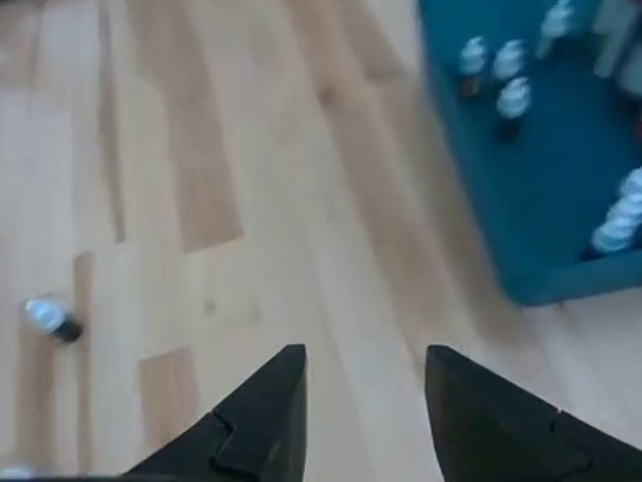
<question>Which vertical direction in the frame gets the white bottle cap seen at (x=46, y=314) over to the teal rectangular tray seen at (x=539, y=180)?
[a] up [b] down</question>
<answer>[a]</answer>
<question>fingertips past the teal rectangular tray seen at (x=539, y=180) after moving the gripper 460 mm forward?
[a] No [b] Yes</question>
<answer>[b]</answer>
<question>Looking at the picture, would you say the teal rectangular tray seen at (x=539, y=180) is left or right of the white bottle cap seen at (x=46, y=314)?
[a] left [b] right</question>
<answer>[b]</answer>
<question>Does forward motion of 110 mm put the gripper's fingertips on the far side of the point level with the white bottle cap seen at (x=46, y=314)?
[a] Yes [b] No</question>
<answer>[b]</answer>
